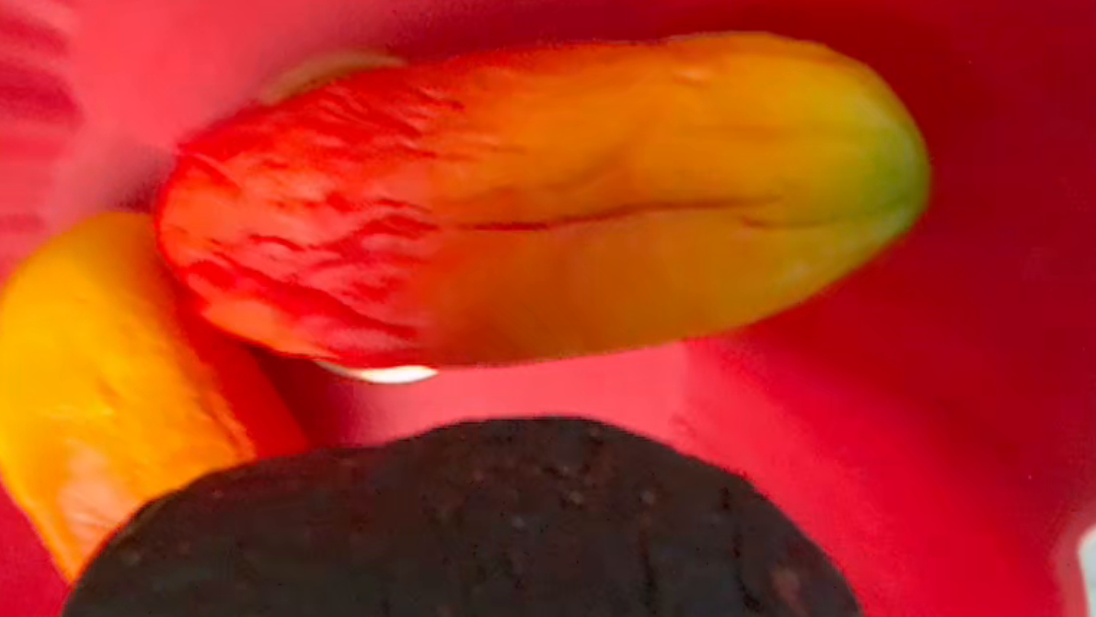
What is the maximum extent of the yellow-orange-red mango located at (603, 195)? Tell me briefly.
The span of the yellow-orange-red mango located at (603, 195) along its longest direction is 4.6 in.
